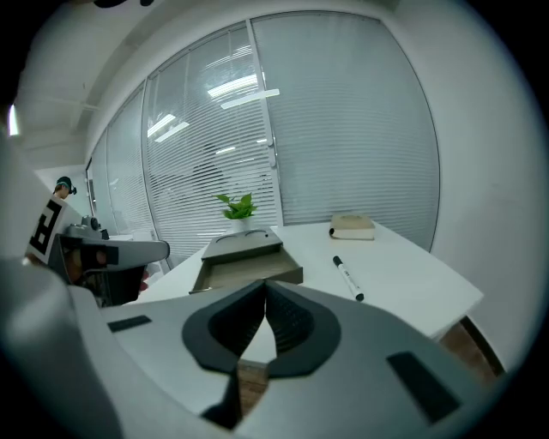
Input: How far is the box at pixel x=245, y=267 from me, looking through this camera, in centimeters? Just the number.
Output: 34.8
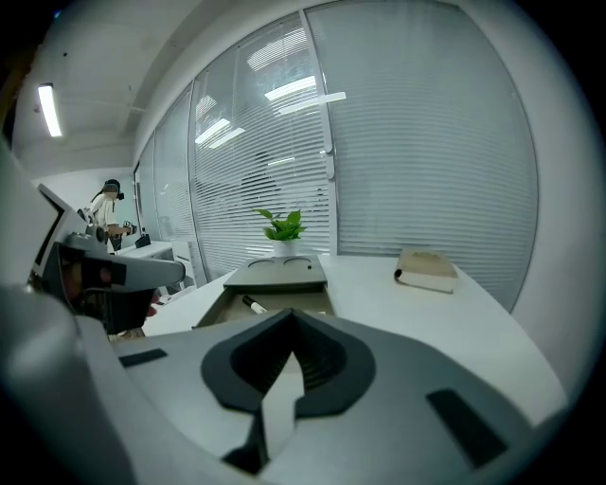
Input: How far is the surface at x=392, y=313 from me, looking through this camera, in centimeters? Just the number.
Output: 23.5
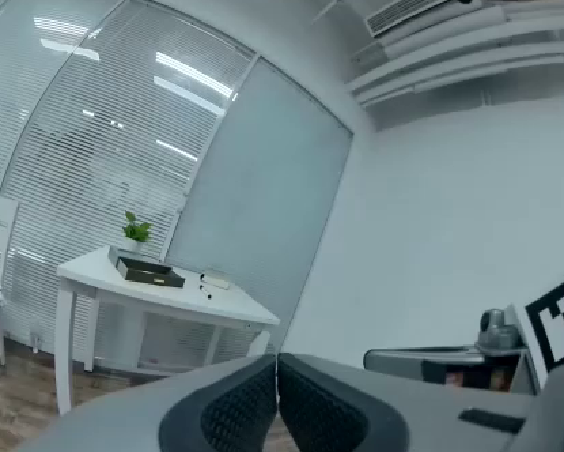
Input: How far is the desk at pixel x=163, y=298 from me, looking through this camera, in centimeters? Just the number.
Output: 56.2
